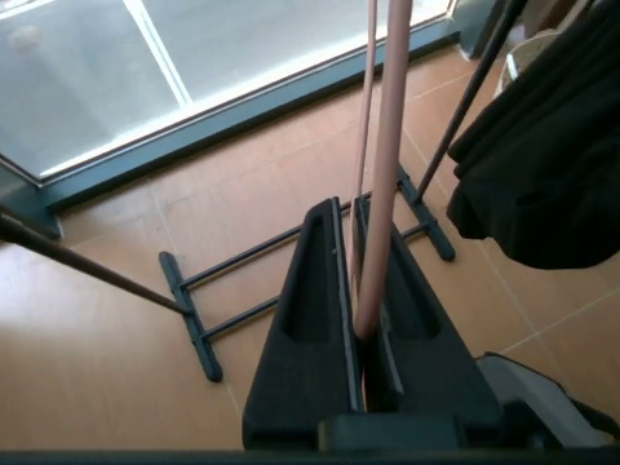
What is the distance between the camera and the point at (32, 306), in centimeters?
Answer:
Estimated at 143 centimeters.
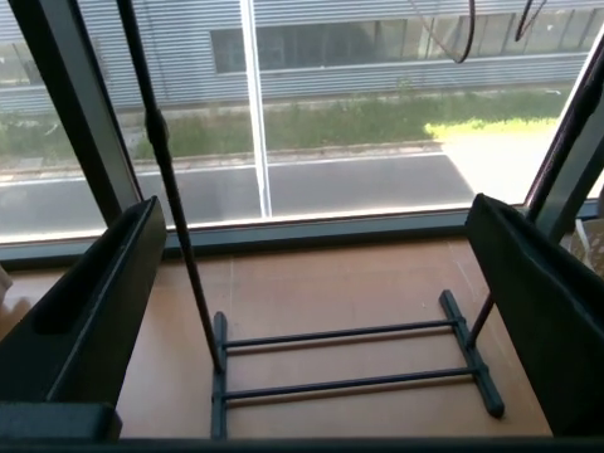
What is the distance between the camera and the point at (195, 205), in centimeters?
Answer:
Estimated at 90 centimeters.
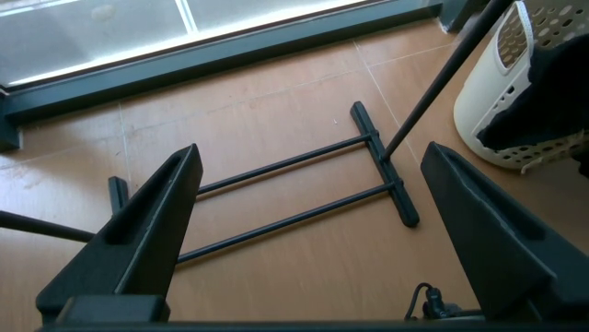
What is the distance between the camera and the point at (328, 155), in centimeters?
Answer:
Estimated at 53 centimeters.
